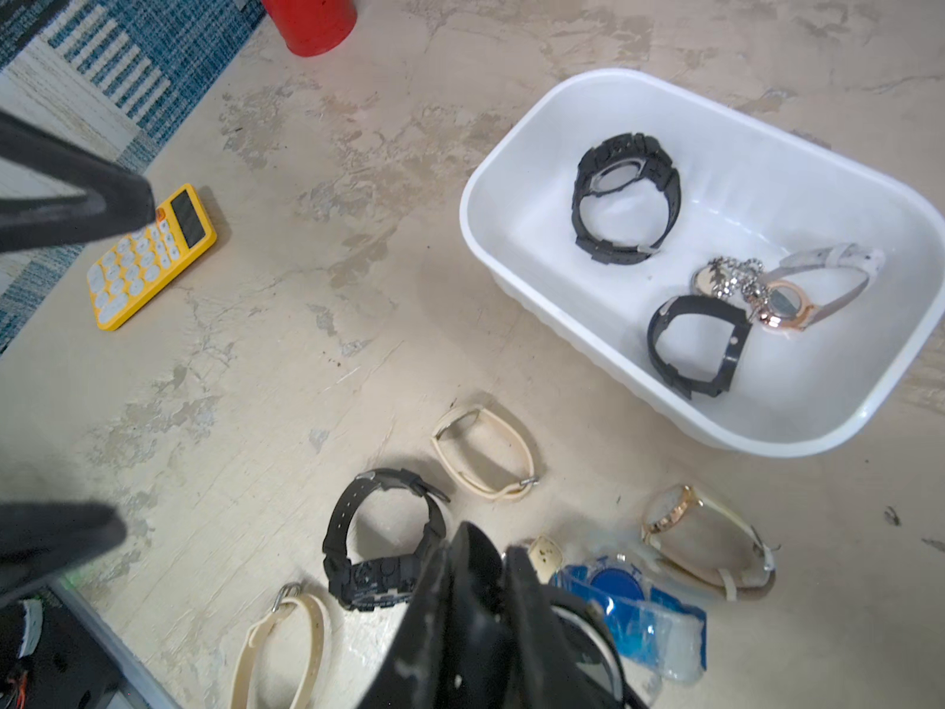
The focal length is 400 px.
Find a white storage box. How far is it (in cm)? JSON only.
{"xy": [775, 198], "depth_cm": 25.7}
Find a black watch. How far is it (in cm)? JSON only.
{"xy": [688, 303], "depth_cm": 25.6}
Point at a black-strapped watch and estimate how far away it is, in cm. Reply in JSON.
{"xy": [370, 584], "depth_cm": 21.2}
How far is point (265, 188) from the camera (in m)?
0.411
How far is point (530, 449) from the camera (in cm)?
27.0
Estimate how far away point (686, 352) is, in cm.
26.9
